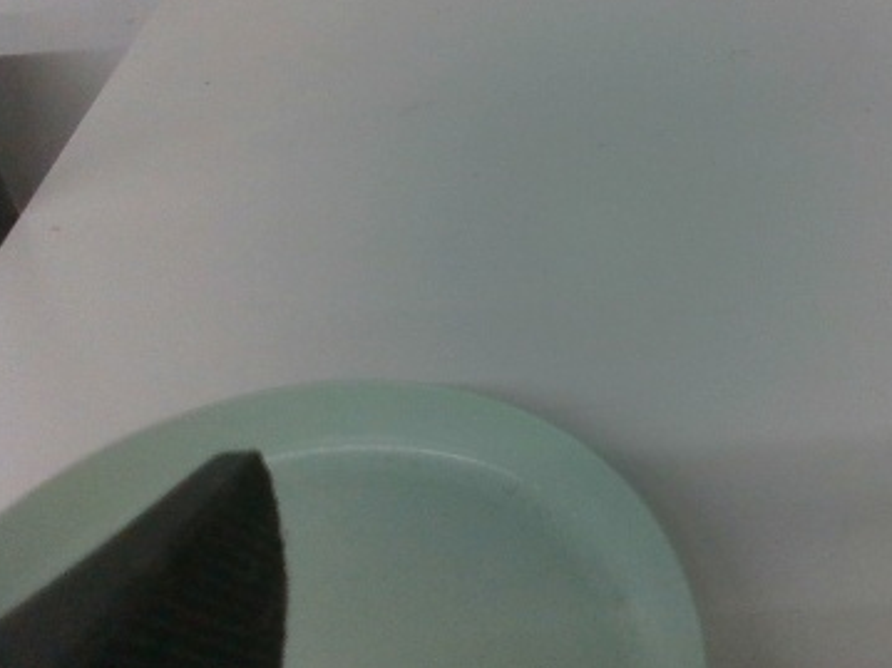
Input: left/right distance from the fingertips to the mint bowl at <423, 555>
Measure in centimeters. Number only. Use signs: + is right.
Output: -4.7
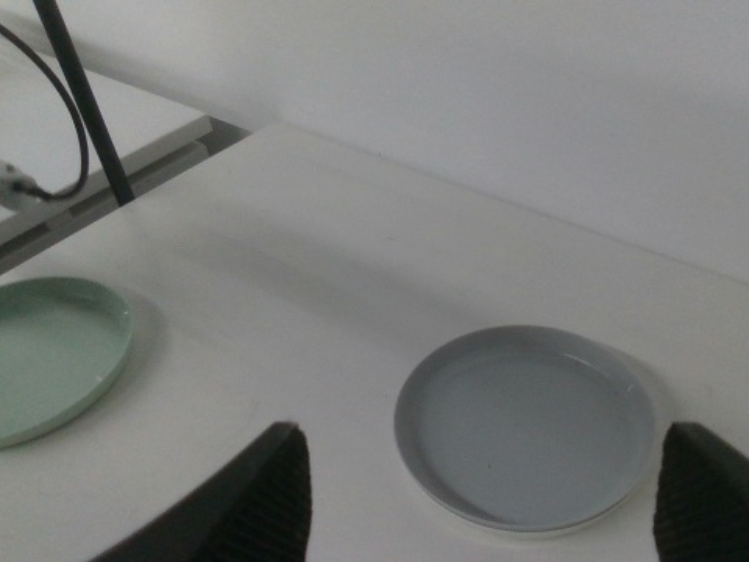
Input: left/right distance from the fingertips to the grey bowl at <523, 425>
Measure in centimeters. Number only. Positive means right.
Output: 4.5
